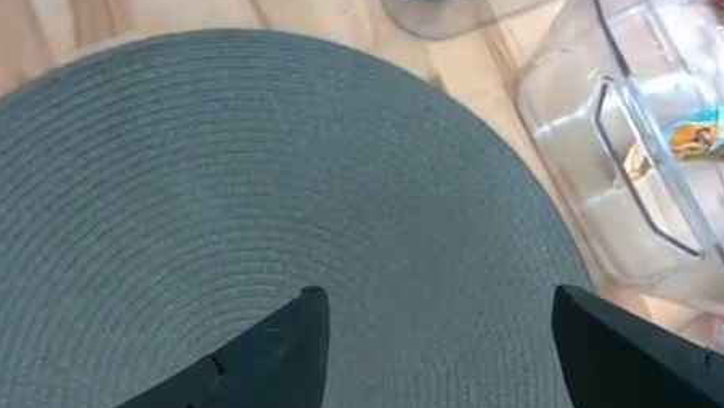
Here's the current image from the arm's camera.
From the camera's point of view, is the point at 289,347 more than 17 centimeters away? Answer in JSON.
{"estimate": false}
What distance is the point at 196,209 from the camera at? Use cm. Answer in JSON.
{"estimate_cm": 26.2}
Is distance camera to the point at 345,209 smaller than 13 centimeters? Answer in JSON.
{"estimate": false}
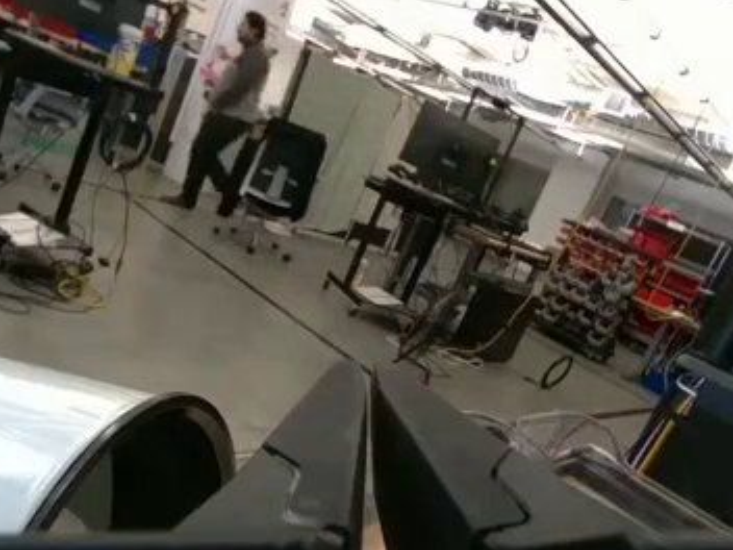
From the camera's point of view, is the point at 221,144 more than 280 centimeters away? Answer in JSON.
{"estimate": true}
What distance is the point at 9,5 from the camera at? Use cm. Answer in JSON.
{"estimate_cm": 242.3}
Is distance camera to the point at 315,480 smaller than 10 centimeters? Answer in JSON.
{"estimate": true}
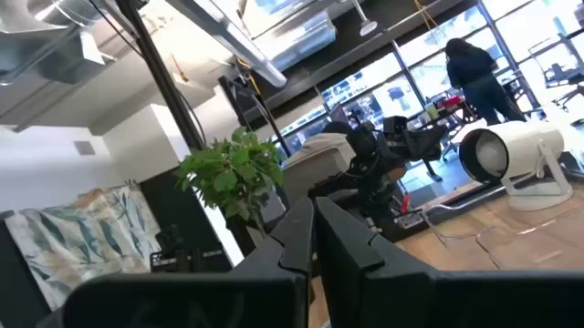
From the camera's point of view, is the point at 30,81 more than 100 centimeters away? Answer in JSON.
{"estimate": true}
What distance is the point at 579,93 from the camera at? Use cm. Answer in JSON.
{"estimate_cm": 383.5}
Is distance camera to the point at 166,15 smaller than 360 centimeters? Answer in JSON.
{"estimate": true}
